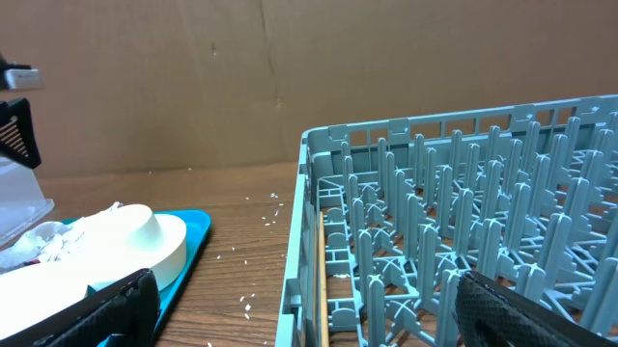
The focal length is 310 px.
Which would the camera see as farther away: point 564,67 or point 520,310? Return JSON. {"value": "point 564,67"}
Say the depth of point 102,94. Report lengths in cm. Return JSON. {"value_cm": 64}
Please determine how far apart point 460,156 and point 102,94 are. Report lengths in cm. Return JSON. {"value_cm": 68}
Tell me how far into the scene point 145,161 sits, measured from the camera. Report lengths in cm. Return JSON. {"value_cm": 70}
